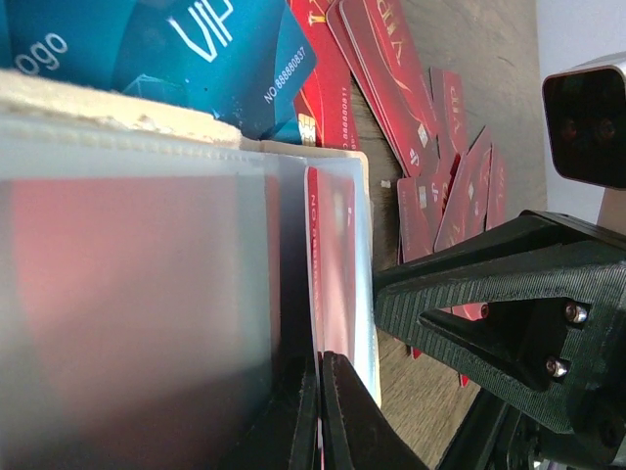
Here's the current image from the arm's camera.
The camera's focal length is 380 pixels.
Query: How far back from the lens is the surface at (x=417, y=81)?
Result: Approx. 191 mm.
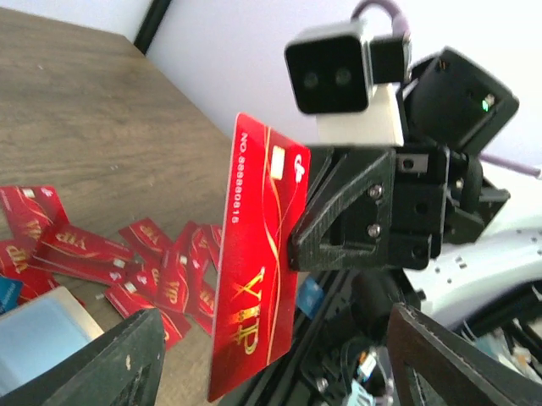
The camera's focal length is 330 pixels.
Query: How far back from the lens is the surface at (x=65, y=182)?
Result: Approx. 395 mm.
